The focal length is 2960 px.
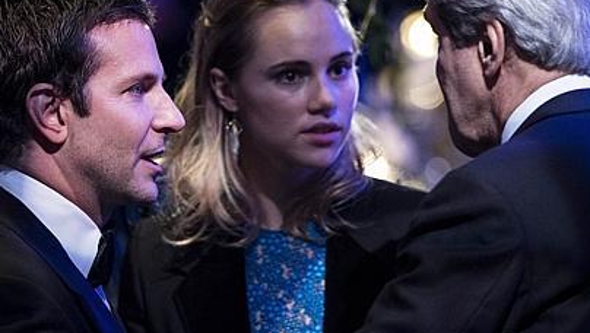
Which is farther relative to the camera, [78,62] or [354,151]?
[354,151]

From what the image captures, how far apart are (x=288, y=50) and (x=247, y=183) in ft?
1.34

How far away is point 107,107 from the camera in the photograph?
16.7 feet

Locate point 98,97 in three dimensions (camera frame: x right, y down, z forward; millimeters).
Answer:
(-338, -120, 5092)

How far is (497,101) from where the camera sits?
196 inches

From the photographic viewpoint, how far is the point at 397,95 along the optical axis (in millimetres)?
11211

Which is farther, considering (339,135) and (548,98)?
(339,135)

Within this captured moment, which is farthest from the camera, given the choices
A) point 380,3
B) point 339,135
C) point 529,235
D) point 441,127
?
point 441,127

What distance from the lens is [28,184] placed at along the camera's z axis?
198 inches

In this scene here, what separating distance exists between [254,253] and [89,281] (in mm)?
1539

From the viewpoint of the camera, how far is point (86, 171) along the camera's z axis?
16.7 ft

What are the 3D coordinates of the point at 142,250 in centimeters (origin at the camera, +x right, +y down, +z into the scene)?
(-34, 19, 665)

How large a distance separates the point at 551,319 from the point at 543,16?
0.55 metres

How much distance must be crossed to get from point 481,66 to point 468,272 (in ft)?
1.78

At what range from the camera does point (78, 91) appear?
16.6 feet

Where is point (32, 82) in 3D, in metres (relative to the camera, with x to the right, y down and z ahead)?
(-0.44, -0.14, 5.01)

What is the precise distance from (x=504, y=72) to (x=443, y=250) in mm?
436

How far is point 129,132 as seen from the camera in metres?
5.14

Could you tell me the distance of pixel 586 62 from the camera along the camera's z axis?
4.89m

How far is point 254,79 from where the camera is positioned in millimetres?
6546

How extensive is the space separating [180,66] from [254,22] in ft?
2.55

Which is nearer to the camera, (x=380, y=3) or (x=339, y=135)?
(x=339, y=135)

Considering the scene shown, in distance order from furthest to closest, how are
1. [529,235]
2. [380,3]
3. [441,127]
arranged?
[441,127], [380,3], [529,235]
